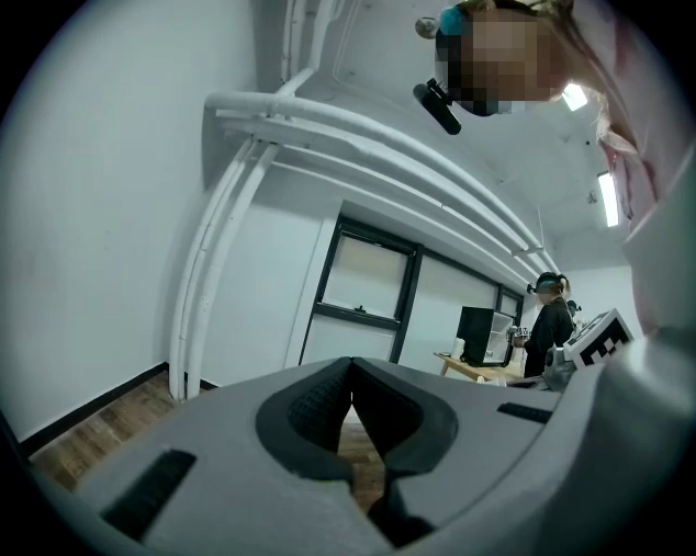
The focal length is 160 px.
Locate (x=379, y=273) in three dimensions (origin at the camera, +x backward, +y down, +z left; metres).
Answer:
(-1.640, -0.044, -0.313)

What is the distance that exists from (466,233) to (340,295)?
4.887 ft

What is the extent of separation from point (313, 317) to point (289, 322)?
35.5cm

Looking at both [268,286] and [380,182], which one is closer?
[268,286]

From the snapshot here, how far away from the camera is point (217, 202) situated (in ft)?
2.78

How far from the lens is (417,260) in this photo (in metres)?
1.67

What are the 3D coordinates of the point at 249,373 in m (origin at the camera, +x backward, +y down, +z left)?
(-1.023, 0.704, 0.725)

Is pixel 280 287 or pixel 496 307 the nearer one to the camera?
pixel 280 287

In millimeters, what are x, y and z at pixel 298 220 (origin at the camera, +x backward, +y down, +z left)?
(-1176, -427, 373)

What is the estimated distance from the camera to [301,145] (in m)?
0.94

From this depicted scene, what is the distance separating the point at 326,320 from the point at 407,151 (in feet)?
4.75

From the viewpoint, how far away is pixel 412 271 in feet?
5.42

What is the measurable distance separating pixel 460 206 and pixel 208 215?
6.113 feet

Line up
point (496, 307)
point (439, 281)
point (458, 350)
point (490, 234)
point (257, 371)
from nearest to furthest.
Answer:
point (257, 371), point (458, 350), point (490, 234), point (439, 281), point (496, 307)

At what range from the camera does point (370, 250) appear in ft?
5.34

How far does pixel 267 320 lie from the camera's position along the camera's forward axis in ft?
3.55

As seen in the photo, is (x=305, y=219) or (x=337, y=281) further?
(x=337, y=281)

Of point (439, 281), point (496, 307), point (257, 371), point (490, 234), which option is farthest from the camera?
point (496, 307)

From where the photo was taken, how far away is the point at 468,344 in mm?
1213

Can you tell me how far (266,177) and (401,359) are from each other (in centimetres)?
212.5

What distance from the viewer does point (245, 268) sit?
1066mm

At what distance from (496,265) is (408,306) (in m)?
1.36

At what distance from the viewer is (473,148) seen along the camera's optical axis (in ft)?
4.99
